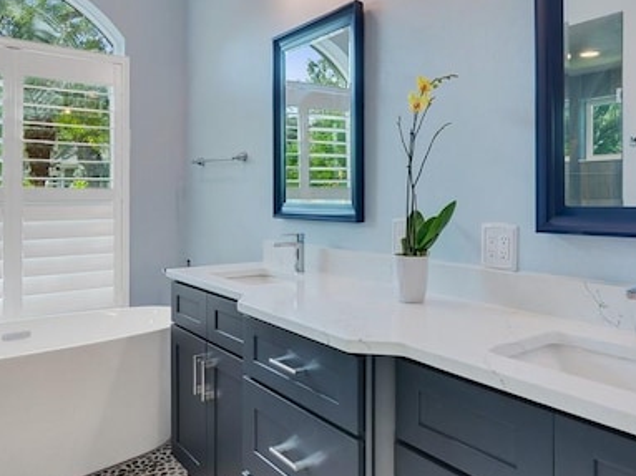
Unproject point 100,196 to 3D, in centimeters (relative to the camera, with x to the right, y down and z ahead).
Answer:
(-127, -25, 316)

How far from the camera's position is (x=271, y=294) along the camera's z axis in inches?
66.9

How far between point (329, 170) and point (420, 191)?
1.66 ft

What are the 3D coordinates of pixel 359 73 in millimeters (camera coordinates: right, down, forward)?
(156, -614, 1923)

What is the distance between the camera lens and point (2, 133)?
9.29 ft

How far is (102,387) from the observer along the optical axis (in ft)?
7.68

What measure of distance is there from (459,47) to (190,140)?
218 cm

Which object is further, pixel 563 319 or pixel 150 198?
pixel 150 198

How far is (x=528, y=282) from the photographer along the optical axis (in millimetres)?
1408

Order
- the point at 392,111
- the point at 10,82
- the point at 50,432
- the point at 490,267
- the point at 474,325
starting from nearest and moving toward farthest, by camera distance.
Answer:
the point at 474,325, the point at 490,267, the point at 392,111, the point at 50,432, the point at 10,82

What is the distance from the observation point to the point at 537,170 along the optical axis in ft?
4.47

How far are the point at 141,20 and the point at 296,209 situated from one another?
1.82 metres

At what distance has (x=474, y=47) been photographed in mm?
1526

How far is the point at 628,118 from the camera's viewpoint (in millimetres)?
1197

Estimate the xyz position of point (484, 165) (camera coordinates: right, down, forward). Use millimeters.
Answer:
(490, -217, 1527)

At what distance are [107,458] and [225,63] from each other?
2021mm

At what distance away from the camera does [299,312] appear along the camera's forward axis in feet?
4.60

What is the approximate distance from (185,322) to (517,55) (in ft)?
5.28

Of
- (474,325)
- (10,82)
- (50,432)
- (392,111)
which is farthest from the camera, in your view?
(10,82)

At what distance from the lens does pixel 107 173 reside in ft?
10.4

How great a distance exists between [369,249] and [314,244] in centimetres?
34

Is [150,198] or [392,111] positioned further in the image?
[150,198]
